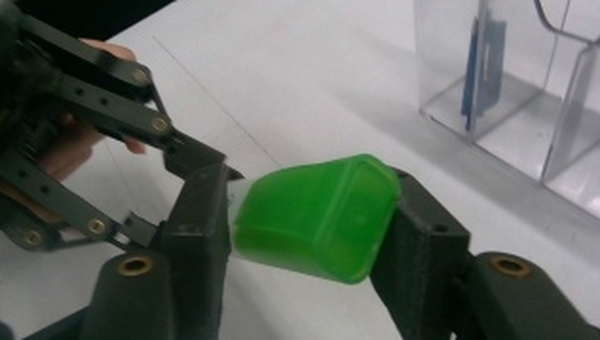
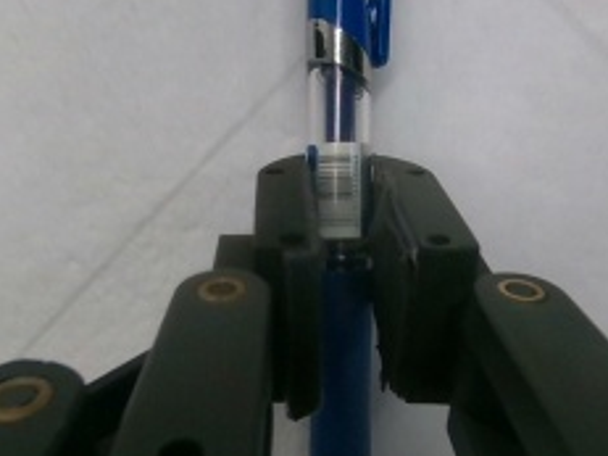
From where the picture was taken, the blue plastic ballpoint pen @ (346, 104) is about 9.4 centimetres away.
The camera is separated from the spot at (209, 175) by 11.4 centimetres.
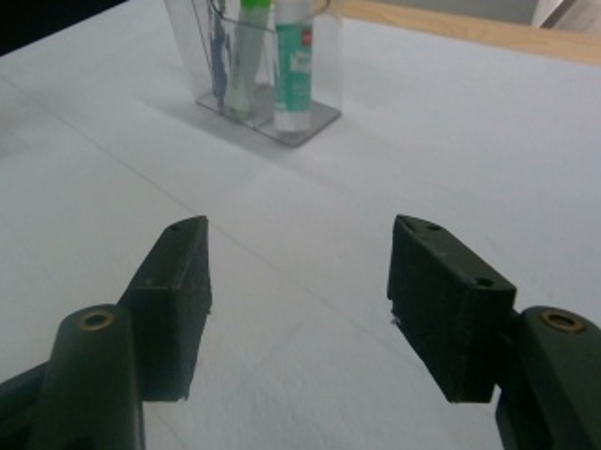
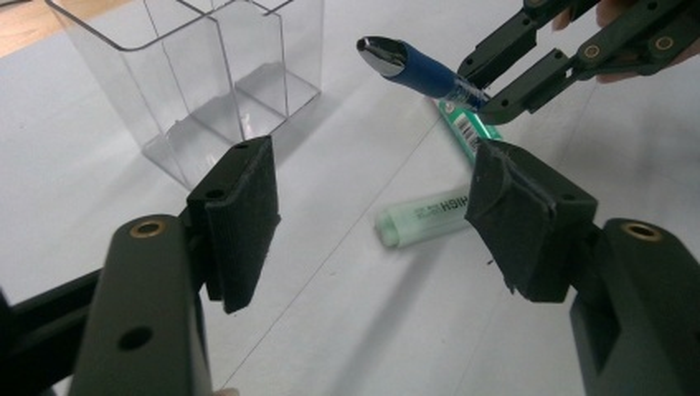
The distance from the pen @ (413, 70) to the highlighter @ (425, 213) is 11.5 centimetres.
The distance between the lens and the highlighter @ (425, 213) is 21.0 centimetres.
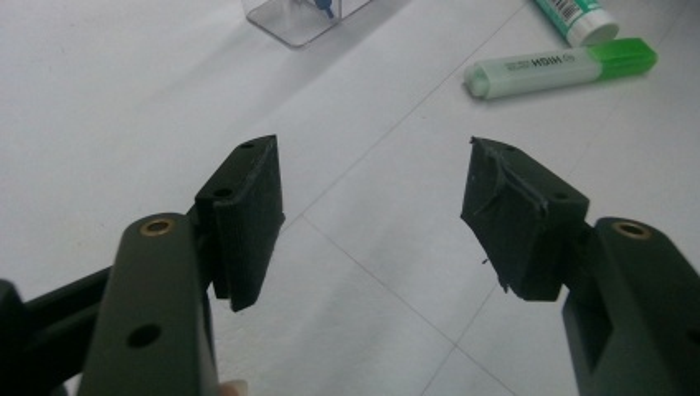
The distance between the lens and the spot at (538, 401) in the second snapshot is 5.8 centimetres.
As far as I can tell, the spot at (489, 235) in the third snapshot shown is 23.2 centimetres from the camera.
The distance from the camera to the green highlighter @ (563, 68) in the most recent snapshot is 21.5 centimetres.
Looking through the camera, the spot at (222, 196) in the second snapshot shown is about 11.3 centimetres away.
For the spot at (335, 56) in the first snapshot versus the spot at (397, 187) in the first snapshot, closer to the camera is the spot at (397, 187) in the first snapshot.
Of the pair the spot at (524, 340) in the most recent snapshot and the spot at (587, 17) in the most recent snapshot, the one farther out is the spot at (587, 17) in the most recent snapshot.
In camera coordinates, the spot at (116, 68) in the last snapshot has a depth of 23.3 centimetres.
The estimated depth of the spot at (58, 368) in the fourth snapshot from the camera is 6.4 centimetres.
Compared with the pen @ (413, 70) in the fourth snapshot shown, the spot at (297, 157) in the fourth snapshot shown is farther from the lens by 13.7 centimetres.
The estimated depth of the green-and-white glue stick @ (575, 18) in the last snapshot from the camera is 23.1 centimetres.
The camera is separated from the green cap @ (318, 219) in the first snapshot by 8.1 centimetres.
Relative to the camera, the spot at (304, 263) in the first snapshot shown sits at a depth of 8.3 centimetres.
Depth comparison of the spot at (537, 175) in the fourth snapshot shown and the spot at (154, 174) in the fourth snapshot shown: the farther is the spot at (154, 174) in the fourth snapshot shown.
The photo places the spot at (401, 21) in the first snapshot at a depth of 33.4 centimetres.
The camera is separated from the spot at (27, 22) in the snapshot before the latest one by 33.0 centimetres.
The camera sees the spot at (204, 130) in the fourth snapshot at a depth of 19.7 centimetres.
